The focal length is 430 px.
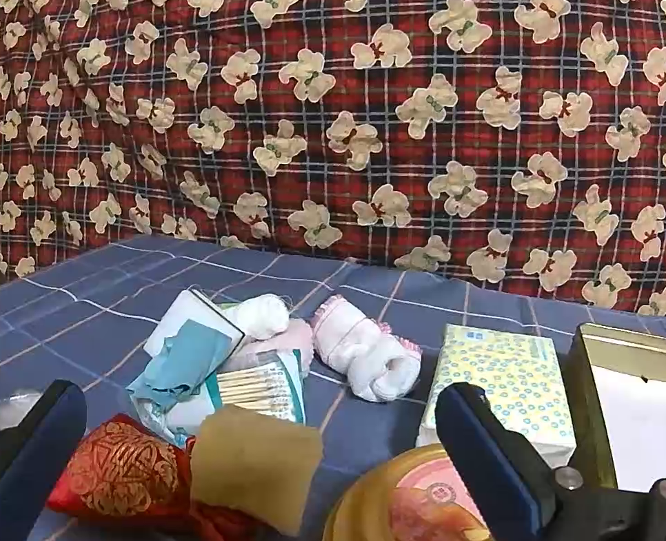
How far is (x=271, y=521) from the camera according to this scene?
166 mm

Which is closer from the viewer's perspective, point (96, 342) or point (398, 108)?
point (96, 342)

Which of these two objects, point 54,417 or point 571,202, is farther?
point 571,202

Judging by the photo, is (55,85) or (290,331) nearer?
(290,331)

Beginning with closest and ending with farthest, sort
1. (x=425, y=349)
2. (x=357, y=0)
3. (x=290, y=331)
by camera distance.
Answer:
(x=290, y=331)
(x=425, y=349)
(x=357, y=0)

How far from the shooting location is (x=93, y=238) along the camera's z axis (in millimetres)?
735

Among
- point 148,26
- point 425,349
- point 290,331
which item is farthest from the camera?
point 148,26

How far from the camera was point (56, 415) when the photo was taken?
0.257 ft

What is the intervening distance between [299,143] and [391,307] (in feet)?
0.808

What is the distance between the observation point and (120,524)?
0.159 meters

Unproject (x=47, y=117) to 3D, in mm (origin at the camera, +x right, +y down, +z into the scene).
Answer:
(-568, -317, 677)

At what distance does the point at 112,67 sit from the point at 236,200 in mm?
319

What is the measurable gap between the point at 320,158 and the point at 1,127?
0.746 metres

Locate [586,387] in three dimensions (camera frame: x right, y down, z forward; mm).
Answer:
(183, 81, 254)

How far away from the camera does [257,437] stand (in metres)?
0.183

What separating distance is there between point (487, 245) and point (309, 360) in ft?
1.073

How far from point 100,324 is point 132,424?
0.192m

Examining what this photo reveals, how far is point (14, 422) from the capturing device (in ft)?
0.671

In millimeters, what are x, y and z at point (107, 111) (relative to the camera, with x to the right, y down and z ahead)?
(-375, -274, 612)

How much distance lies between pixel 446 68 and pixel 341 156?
7.03 inches

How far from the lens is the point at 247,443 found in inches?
7.01

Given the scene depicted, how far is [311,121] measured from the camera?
527 mm

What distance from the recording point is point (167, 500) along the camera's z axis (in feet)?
0.554
